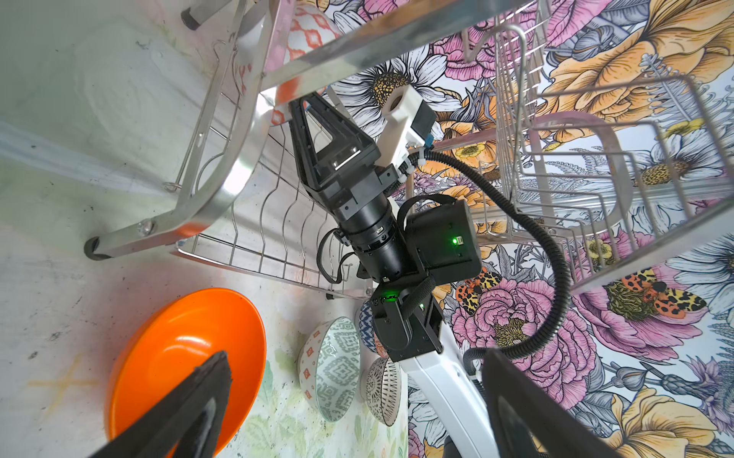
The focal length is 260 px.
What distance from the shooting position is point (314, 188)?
0.214 m

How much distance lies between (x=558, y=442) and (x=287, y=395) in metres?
0.347

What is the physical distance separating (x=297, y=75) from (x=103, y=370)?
231mm

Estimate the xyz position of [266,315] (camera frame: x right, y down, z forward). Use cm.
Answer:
(-11.3, 10.9, 31.7)

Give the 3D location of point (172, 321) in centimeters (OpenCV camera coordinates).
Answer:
(-14.4, 7.3, 20.0)

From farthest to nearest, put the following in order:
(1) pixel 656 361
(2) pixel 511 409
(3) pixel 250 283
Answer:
(1) pixel 656 361 → (3) pixel 250 283 → (2) pixel 511 409

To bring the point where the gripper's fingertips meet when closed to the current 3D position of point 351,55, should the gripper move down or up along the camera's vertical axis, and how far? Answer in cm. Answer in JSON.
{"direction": "up", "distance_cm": 12.1}

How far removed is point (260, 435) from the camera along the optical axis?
292mm

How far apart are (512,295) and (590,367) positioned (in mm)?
232

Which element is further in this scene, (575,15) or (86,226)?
(575,15)

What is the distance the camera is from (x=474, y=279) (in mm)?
871

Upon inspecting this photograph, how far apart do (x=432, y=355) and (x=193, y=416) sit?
25.2 centimetres

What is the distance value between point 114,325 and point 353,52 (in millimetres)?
240

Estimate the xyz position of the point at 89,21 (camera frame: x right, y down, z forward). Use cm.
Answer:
(-20.3, -14.0, 19.4)

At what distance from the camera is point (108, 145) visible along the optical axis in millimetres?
197

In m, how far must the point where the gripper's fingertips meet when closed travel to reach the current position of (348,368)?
0.345

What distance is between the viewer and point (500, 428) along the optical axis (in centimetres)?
8.5

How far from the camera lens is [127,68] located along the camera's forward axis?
0.213 metres

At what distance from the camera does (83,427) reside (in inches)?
6.71

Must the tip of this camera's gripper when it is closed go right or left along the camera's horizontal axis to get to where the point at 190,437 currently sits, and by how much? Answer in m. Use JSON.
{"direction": "left", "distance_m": 0.049}

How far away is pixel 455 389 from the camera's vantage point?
28.0 cm

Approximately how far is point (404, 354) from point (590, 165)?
0.722m

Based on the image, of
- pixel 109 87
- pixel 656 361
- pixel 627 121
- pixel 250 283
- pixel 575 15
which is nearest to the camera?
pixel 109 87

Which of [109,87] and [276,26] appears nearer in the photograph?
[276,26]

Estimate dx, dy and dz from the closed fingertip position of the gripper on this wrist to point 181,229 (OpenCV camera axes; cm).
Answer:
(-9.2, -4.6, 4.2)

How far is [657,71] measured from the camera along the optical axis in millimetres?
435

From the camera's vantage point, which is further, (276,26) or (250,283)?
(250,283)
